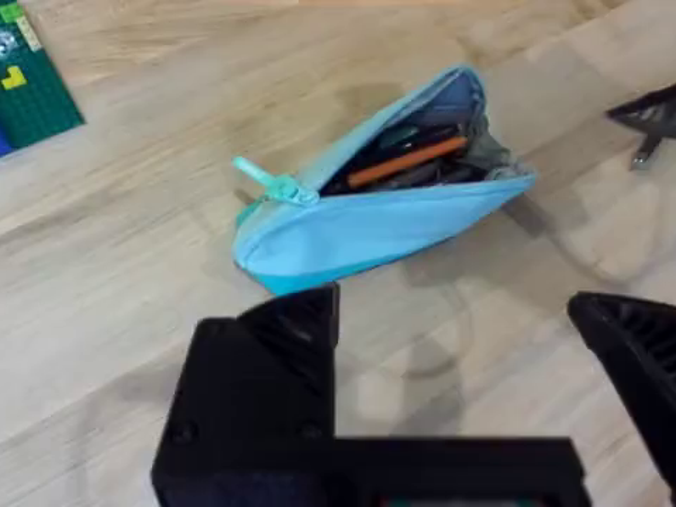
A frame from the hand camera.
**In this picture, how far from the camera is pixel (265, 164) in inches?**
roughly 17.1 inches

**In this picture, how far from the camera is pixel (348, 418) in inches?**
roughly 15.4 inches

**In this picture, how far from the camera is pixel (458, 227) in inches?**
roughly 15.2 inches

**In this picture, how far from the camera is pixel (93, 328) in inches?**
roughly 14.8 inches

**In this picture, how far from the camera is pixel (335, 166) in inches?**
roughly 13.2 inches

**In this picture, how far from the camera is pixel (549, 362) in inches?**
roughly 17.0 inches

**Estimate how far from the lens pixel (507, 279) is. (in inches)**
roughly 17.6 inches

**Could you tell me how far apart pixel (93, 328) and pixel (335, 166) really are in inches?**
roughly 8.4 inches

